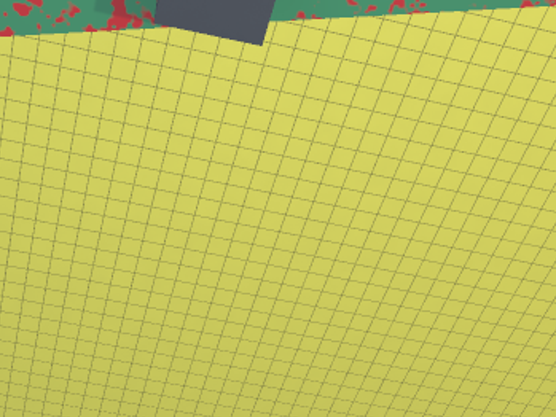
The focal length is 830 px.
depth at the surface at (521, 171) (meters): 1.3
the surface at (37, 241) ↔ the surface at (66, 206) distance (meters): 0.1
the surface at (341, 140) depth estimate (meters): 1.3
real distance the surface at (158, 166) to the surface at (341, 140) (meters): 0.3
